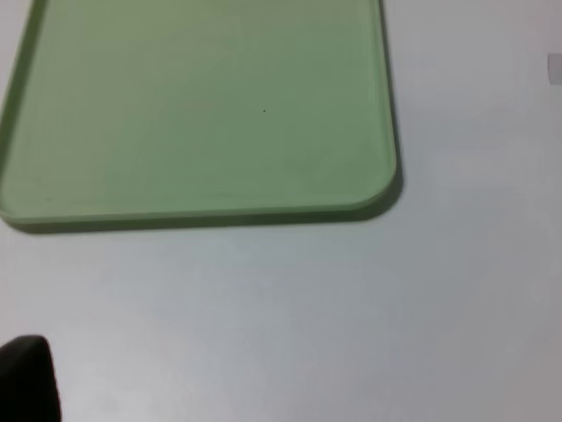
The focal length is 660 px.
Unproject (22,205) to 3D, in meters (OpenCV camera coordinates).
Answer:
(-0.157, -0.003, 0.412)

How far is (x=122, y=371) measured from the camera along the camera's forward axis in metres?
0.353

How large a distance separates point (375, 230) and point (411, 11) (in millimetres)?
185

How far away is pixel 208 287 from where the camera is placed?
375 mm

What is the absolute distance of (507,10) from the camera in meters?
0.473

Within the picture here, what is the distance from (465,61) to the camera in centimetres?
44.9

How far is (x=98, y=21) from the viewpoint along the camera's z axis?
0.494 meters

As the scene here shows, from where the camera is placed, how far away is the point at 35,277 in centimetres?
38.7

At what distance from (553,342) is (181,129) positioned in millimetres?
255

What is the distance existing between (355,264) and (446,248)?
5.2 cm

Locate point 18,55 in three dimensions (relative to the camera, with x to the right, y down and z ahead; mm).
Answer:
(-184, -109, 474)

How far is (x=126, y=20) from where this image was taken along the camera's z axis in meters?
0.493

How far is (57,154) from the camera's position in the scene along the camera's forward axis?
0.431 metres

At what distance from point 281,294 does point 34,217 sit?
0.153m

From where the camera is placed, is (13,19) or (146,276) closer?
(146,276)

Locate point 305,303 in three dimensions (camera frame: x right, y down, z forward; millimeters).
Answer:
(13, 51, 366)

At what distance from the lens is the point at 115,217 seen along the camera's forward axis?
39.7 centimetres

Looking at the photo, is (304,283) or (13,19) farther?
(13,19)

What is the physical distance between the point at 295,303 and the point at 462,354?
0.092 meters
